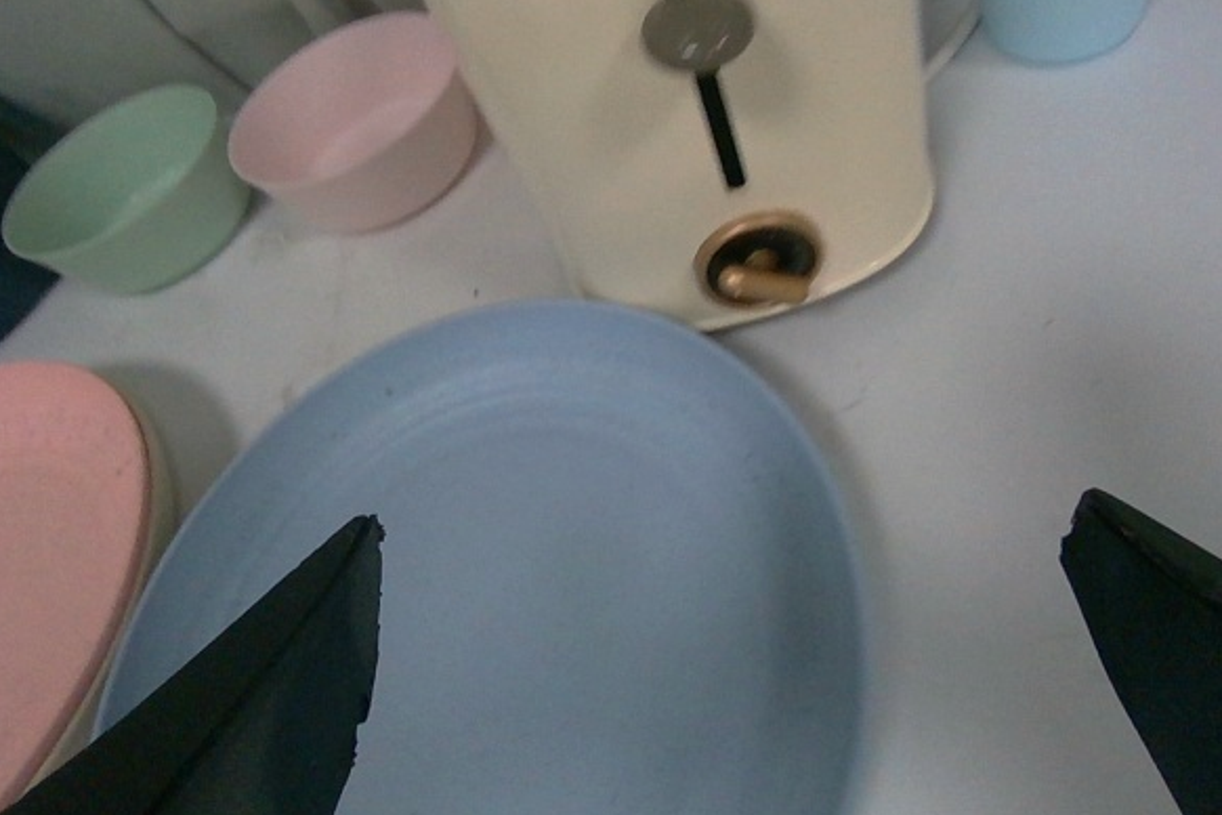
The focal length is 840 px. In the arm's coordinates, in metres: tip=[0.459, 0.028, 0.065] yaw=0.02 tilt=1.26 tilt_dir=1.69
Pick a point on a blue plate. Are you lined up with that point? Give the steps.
Blue plate: pixel (515, 555)
Spot straight below the gripper: (816, 770)
Gap right in the picture ≈ -0.086 m
Gap up in the picture ≈ 0.071 m
Picture right, in the arm's axes = (cos(yaw), sin(yaw)) = (cos(0.02), sin(0.02)) = (1.000, 0.020)
Picture up, in the arm's axes = (-sin(yaw), cos(yaw)) = (-0.020, 1.000)
Move = gap right × picture right + gap up × picture up = -0.086 × (1.000, 0.020) + 0.071 × (-0.020, 1.000) = (-0.087, 0.069) m
Target = tip + move = (0.459, 0.028) + (-0.087, 0.069) = (0.372, 0.097) m
Distance to move = √((-0.087)² + 0.069²) = 0.111 m
Lined up (within 0.02 m)? 0.111 ≥ 0.02, so no
